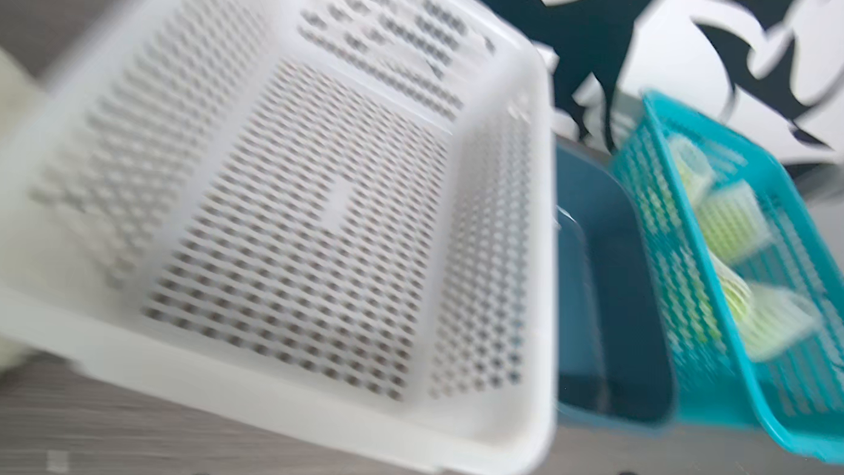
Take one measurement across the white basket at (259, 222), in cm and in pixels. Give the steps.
True size ≈ 26.6 cm
Opposite edges: (49, 99), (553, 248)
Size in pixels = sqrt((553 - 49)^2 + (248 - 99)^2) = 526 px
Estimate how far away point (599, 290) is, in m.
0.413
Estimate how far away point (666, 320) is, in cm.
38.3
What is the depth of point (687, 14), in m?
0.448
